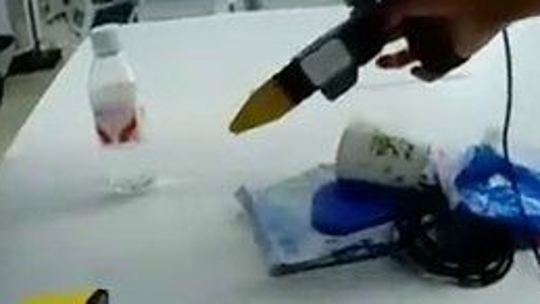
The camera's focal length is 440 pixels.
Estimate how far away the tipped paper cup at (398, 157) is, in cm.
42.6
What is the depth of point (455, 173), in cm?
39.3
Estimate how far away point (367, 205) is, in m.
0.413
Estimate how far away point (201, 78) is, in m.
0.749
